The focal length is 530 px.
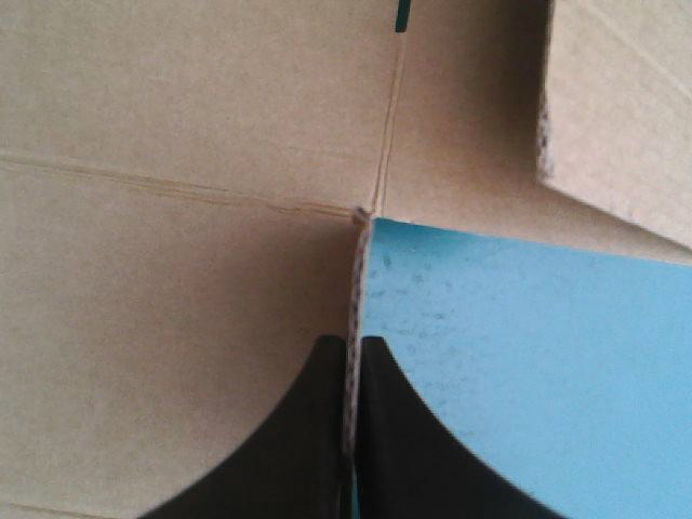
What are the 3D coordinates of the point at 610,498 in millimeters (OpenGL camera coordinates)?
(124, -123, -251)

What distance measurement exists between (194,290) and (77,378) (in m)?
0.05

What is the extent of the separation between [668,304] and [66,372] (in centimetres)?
26.6

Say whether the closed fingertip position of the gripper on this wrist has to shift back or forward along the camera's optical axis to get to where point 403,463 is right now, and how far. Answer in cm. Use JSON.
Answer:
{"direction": "back", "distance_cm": 5.0}

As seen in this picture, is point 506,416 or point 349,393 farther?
point 506,416

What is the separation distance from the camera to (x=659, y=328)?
261 mm

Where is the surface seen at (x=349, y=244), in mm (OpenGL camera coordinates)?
(2, -4, -213)

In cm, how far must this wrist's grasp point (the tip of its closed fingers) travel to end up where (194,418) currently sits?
10.2

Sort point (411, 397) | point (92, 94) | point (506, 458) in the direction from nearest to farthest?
point (411, 397)
point (92, 94)
point (506, 458)

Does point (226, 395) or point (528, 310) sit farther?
point (528, 310)

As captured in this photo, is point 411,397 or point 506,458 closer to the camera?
point 411,397

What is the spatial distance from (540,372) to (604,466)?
2.24 inches

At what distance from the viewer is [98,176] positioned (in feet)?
0.65

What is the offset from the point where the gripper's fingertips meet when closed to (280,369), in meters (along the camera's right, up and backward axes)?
(-0.026, -0.020, -0.083)

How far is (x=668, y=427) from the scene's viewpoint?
261mm

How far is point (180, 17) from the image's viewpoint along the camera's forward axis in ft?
0.68

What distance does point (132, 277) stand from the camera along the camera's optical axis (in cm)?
19.8

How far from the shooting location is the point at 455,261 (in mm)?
232

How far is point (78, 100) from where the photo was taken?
19.8cm

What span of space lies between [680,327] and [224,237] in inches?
8.79

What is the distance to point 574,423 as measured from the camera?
0.25 meters

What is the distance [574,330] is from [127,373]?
0.19 meters

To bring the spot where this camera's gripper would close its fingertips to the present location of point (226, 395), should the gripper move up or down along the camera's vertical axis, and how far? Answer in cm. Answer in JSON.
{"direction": "down", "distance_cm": 2.8}

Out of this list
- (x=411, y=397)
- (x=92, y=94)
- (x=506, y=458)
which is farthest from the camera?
(x=506, y=458)

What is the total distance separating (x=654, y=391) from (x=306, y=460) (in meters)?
0.25

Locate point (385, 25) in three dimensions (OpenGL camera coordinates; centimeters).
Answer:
(1.7, 8.6, -22.1)

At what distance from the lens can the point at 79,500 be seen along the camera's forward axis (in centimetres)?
19.0
